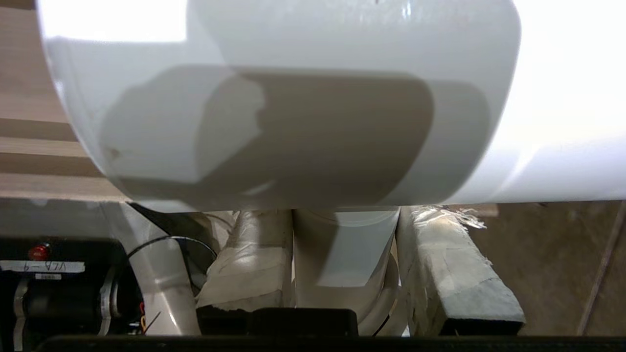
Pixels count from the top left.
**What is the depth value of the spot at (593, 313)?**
31.9 cm.

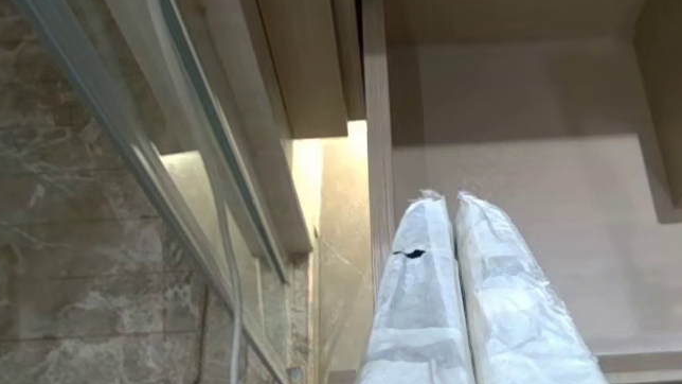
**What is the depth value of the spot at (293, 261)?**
76.8 cm.

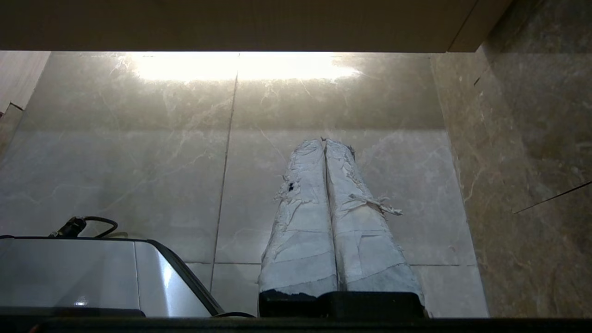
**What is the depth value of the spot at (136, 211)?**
69.3 cm.

